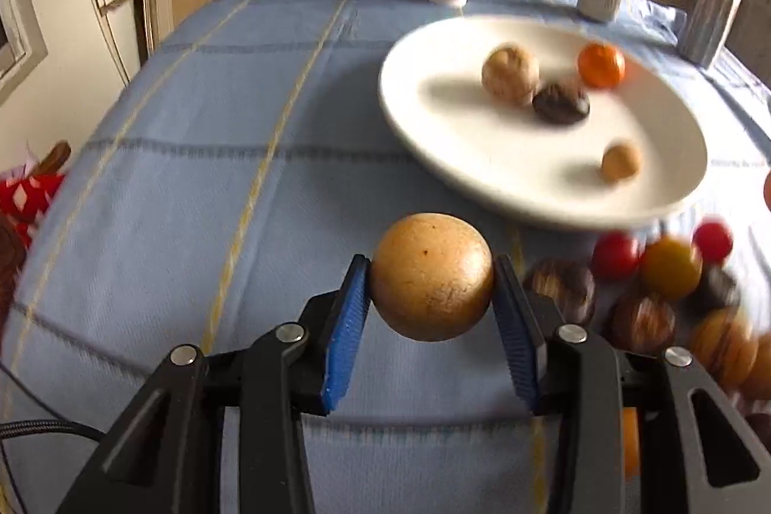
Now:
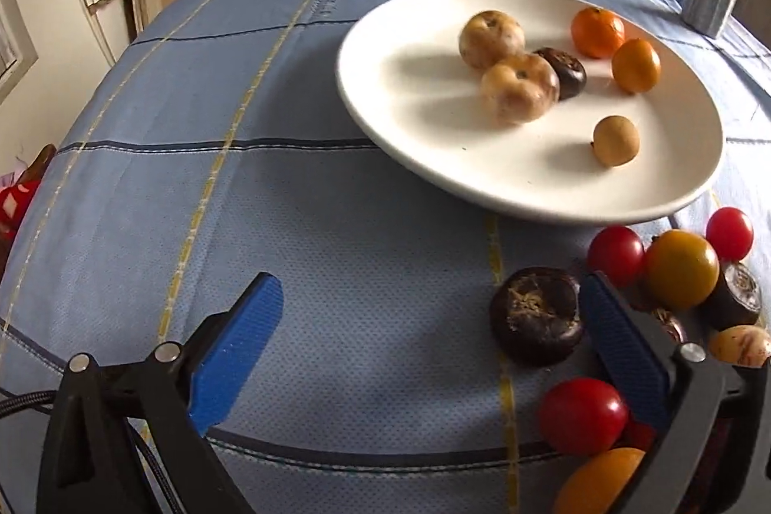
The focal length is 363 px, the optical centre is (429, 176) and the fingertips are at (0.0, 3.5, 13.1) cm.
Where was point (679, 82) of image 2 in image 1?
[672, 110]
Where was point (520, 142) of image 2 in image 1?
[539, 160]
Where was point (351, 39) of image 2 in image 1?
[388, 64]
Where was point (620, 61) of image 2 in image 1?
[620, 91]
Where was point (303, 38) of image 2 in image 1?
[334, 56]
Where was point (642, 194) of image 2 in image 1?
[639, 205]
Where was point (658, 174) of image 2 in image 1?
[652, 189]
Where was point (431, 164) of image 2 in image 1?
[464, 177]
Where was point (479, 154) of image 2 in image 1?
[504, 170]
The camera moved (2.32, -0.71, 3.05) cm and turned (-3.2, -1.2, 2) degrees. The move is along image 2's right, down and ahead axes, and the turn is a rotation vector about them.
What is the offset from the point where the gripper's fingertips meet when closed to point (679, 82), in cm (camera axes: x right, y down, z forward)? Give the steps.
Match in image 1: (672, 110)
Lens distortion: too large to triangulate
Depth ≈ 22.0 cm
Right of the camera ≈ 18.8 cm
Down from the camera ≈ -7.0 cm
Offset = (right, down, depth) − fingertips = (18.8, -7.0, 22.0) − (0.0, 3.5, 13.1) = (18.8, -10.5, 8.9) cm
Between the fingers? no
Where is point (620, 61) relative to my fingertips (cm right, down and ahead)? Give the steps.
Match in image 1: (620, 91)
Lens distortion: too large to triangulate
Depth ≈ 22.5 cm
Right of the camera ≈ 13.6 cm
Down from the camera ≈ -8.2 cm
Offset = (right, down, depth) − fingertips = (13.6, -8.2, 22.5) − (0.0, 3.5, 13.1) = (13.6, -11.7, 9.4) cm
Between the fingers? no
